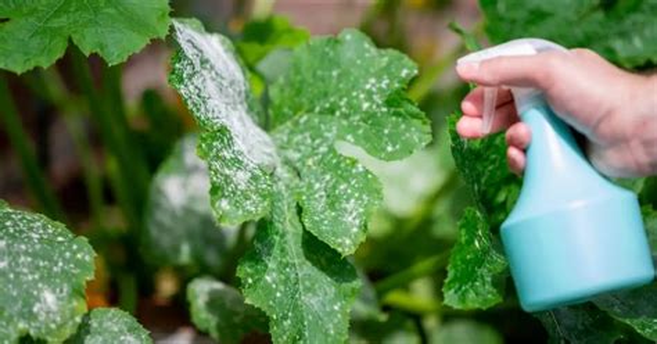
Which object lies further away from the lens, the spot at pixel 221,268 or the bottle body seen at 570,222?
spot at pixel 221,268

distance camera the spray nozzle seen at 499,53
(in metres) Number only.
1.064

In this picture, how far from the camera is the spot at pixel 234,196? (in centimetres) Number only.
109.1

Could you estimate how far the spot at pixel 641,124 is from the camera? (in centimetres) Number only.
102.4

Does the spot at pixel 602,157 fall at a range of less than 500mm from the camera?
No.

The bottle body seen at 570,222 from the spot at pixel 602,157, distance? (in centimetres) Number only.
6.8

